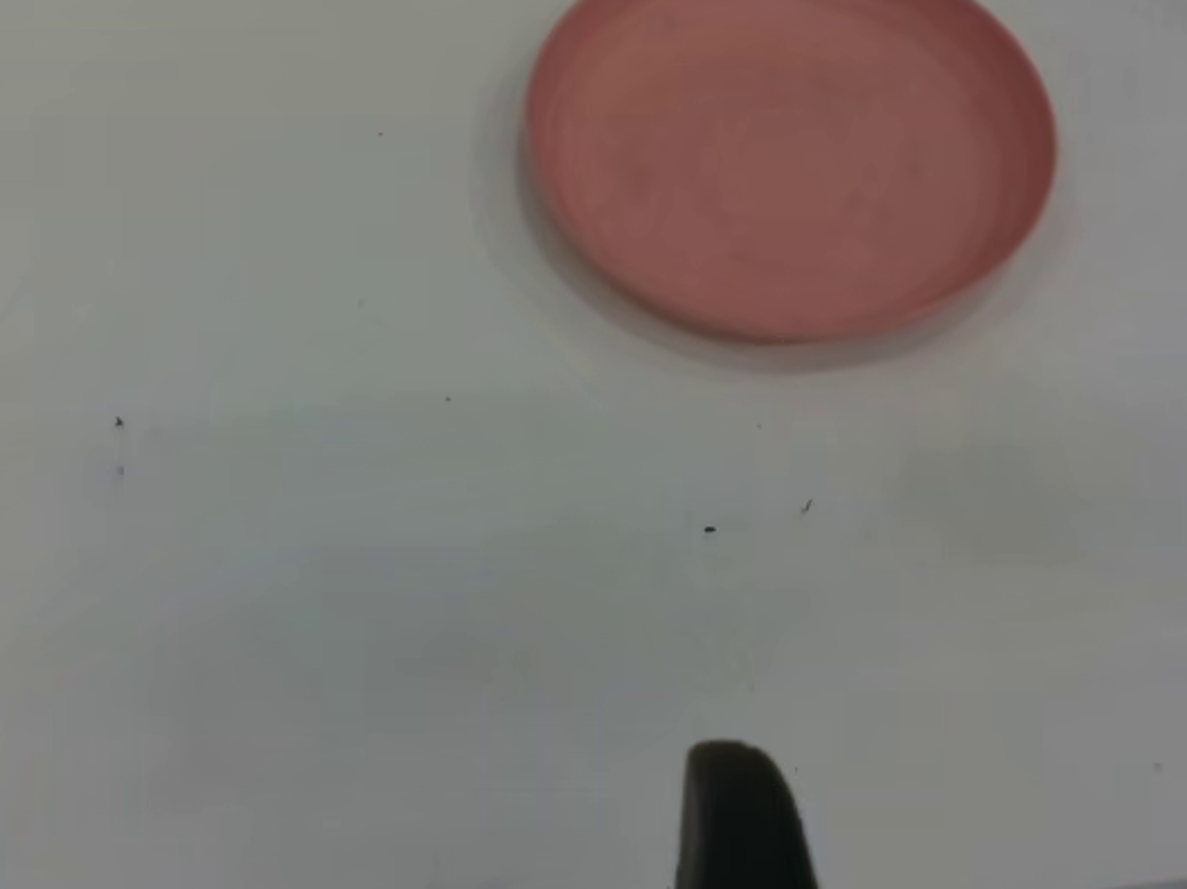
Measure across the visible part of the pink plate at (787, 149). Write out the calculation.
Real size ~ 19.7 cm
Edge pixels: (525, 157), (1057, 157)
Apparent size = 1057 - 525 = 532 px
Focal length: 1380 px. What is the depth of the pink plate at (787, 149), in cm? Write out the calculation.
Distance from the camera = focal length * real size / apparent size = 1380 * 19.7 / 532 = 51.1 cm
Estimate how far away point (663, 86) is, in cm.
54.8
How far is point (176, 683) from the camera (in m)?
0.441
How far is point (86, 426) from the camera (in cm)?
48.4
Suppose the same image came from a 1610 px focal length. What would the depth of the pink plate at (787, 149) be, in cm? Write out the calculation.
Distance from the camera = focal length * real size / apparent size = 1610 * 19.7 / 532 = 59.6 cm
